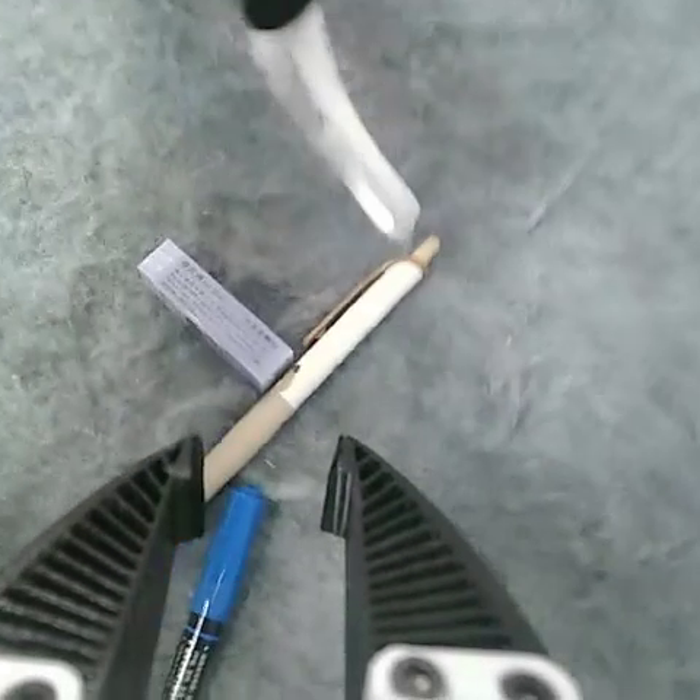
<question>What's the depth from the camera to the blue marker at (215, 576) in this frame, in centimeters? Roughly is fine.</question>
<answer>20 centimeters</answer>
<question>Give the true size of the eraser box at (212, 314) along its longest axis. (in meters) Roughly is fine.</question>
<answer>0.06 meters</answer>
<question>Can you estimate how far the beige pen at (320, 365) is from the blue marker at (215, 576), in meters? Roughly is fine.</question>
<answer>0.07 meters</answer>
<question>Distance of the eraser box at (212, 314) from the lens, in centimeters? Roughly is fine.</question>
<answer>22 centimeters</answer>
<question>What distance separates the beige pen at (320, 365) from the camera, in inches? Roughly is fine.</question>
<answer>8 inches</answer>
